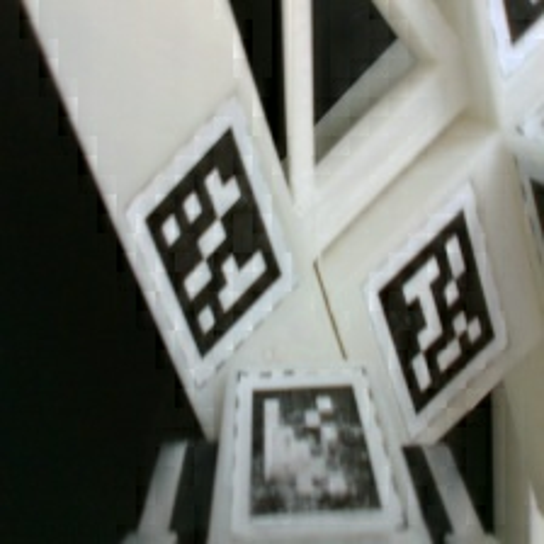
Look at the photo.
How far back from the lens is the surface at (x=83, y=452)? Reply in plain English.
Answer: The distance between the lens and the surface at (x=83, y=452) is 0.192 m.
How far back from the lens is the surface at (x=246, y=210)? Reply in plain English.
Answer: The distance between the lens and the surface at (x=246, y=210) is 0.071 m.
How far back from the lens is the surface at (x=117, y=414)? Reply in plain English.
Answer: The distance between the lens and the surface at (x=117, y=414) is 0.189 m.
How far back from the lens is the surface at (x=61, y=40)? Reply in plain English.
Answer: The distance between the lens and the surface at (x=61, y=40) is 0.063 m.
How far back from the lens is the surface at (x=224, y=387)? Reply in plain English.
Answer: The distance between the lens and the surface at (x=224, y=387) is 0.077 m.
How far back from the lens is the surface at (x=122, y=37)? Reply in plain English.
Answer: The distance between the lens and the surface at (x=122, y=37) is 0.064 m.
